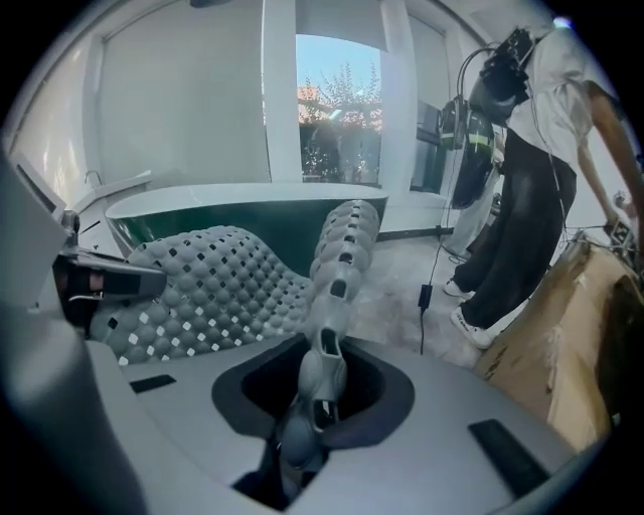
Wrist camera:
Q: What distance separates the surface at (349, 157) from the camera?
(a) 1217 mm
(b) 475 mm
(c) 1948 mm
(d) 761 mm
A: a
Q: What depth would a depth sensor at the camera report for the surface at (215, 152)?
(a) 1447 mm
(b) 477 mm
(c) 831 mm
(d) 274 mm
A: c
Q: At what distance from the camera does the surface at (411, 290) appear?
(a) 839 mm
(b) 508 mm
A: a
